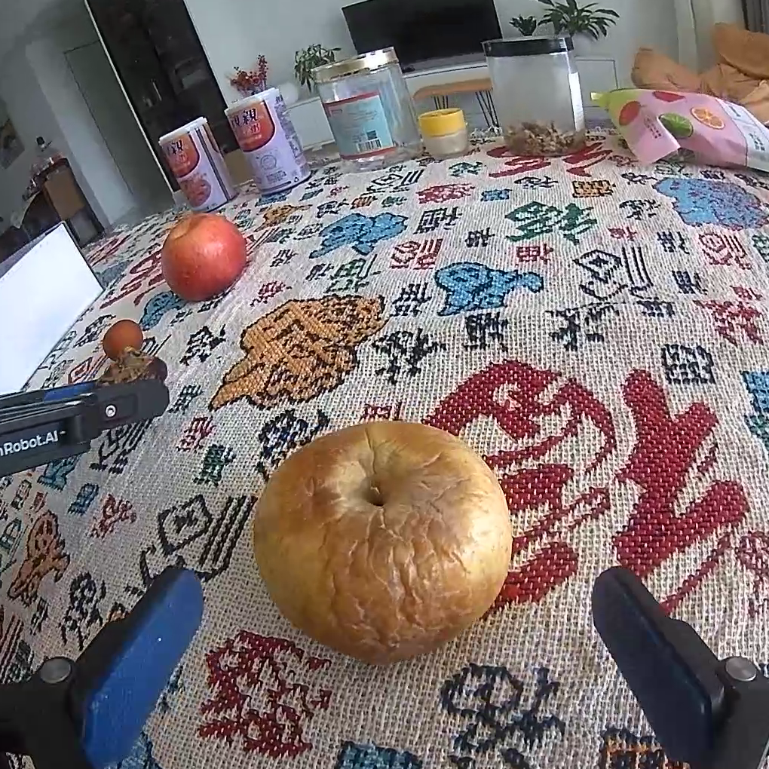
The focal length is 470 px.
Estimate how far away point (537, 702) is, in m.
0.11
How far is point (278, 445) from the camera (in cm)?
20.0
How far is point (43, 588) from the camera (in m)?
0.18
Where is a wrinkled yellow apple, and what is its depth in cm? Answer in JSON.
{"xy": [381, 536], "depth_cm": 9.7}
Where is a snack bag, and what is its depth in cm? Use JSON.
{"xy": [705, 129], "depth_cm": 26.2}
